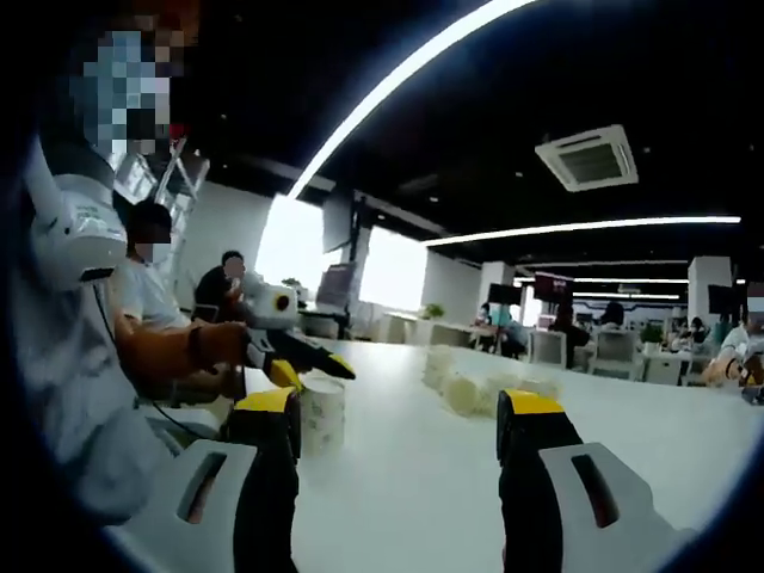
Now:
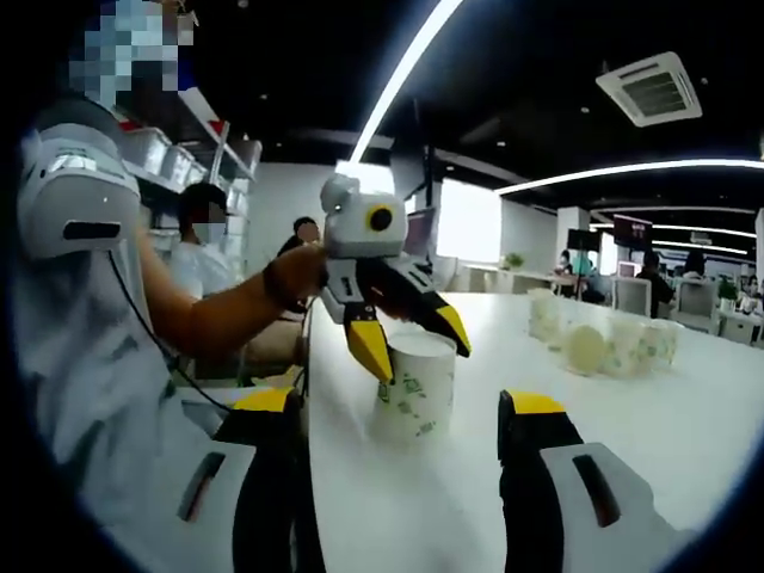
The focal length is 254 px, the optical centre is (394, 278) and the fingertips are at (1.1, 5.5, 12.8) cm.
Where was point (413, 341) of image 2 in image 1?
[315, 382]
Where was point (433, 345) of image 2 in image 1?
[329, 385]
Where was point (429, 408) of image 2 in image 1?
[328, 426]
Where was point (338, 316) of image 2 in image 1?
[260, 360]
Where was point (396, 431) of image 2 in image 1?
[308, 440]
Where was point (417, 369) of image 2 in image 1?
[319, 400]
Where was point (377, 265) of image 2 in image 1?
[280, 334]
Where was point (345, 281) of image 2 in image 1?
[262, 340]
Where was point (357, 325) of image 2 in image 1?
[278, 362]
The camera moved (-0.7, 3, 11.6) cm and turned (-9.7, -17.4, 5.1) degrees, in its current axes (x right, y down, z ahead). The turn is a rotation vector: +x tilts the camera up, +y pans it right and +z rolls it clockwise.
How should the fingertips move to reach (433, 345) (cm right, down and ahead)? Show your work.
Match in image 1: (329, 385)
Lens distortion: too large to triangulate
Depth ≈ 18.0 cm
Right of the camera ≈ 2.9 cm
Down from the camera ≈ 4.9 cm
From the fingertips = (right, down, depth) − fingertips = (2.9, 4.9, 18.0) − (1.1, 5.5, 12.8) = (1.8, -0.6, 5.2) cm
Between the fingers? no
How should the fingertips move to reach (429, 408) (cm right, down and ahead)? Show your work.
Match in image 1: (328, 426)
Lens distortion: too large to triangulate
Depth ≈ 16.5 cm
Right of the camera ≈ 2.5 cm
Down from the camera ≈ 9.5 cm
From the fingertips = (right, down, depth) − fingertips = (2.5, 9.5, 16.5) − (1.1, 5.5, 12.8) = (1.4, 4.0, 3.7) cm
Between the fingers? no
